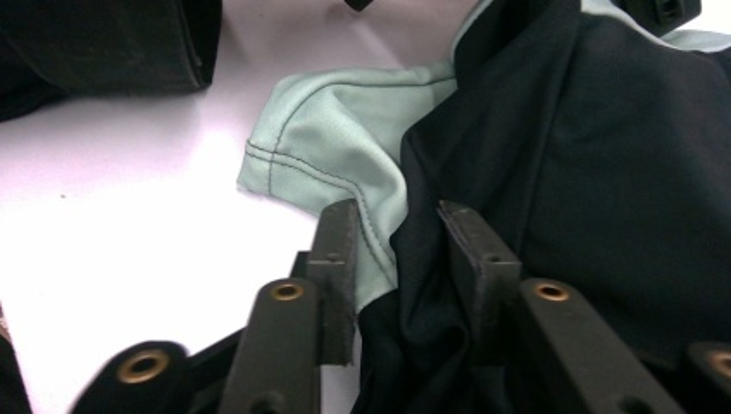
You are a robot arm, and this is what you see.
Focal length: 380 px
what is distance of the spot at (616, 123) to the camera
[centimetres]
Looks like 8.0cm.

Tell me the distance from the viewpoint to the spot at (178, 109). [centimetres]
Its depth is about 12.5cm.

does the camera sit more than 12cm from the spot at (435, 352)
no

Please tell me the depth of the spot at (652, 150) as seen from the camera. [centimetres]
Approximately 7.7cm.

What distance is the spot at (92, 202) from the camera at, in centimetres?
It's 10.7cm away.

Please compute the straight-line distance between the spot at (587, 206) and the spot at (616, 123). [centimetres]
About 1.9cm, straight-line.

